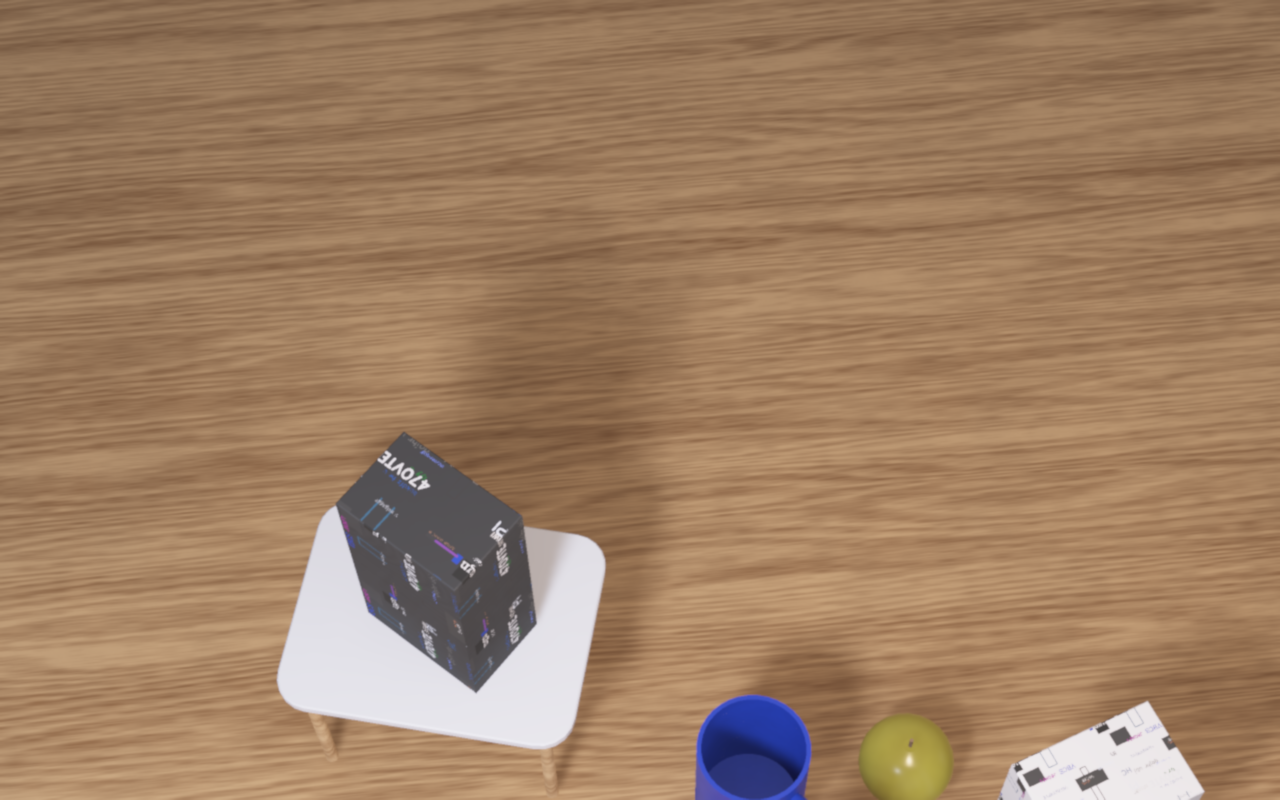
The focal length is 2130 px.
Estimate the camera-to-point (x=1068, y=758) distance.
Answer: The estimated depth of point (x=1068, y=758) from the camera is 1.32 m.
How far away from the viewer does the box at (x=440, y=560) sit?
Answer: The distance from the camera to the box at (x=440, y=560) is 1.25 m.
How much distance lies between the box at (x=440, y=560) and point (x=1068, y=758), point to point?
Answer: A string stretched from the box at (x=440, y=560) to point (x=1068, y=758) would measure 0.41 m.
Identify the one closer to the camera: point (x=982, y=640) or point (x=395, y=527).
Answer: Of point (x=982, y=640) and point (x=395, y=527), the camera is closer to point (x=395, y=527).
